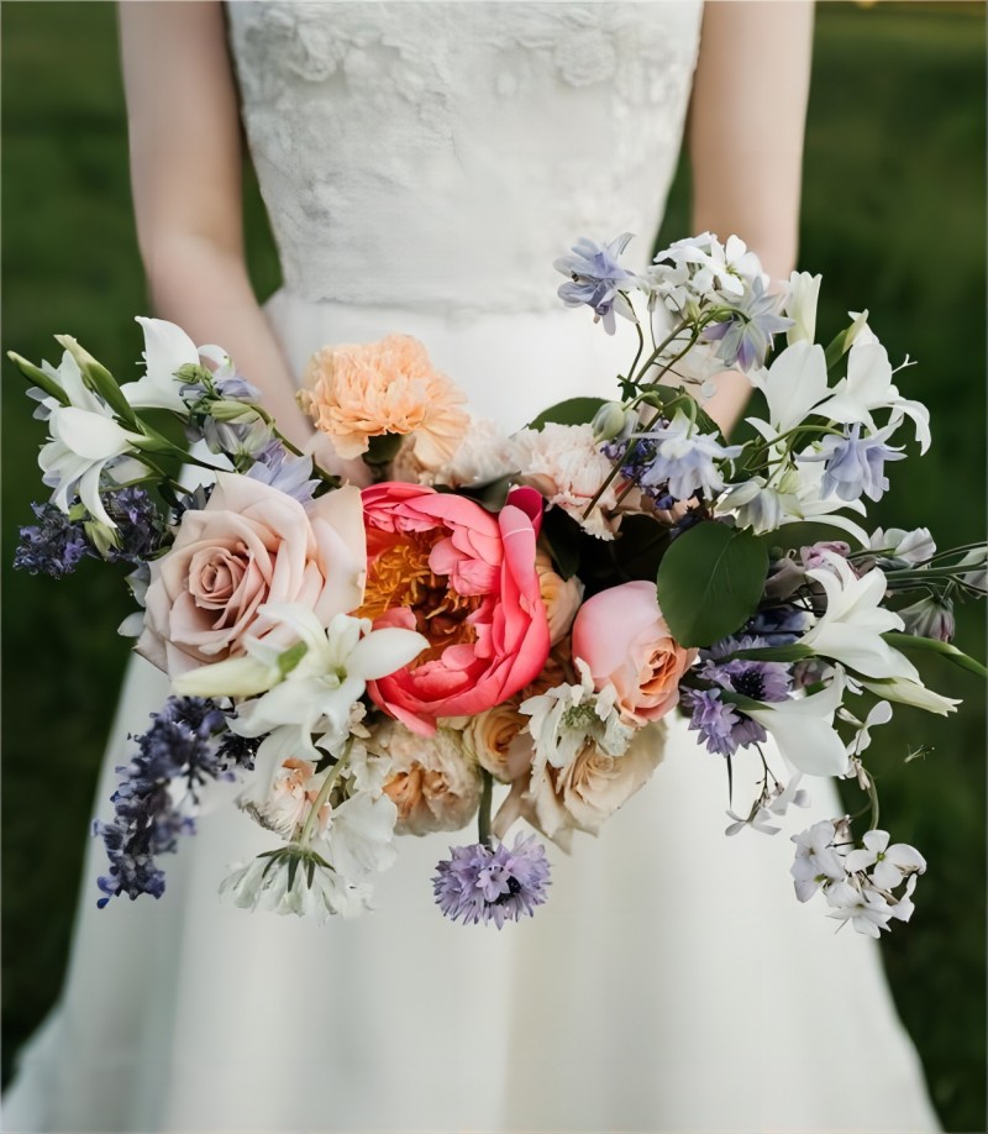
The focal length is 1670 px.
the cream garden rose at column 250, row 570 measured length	113 millimetres
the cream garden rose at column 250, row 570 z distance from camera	712 millimetres
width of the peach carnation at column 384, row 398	81 millimetres
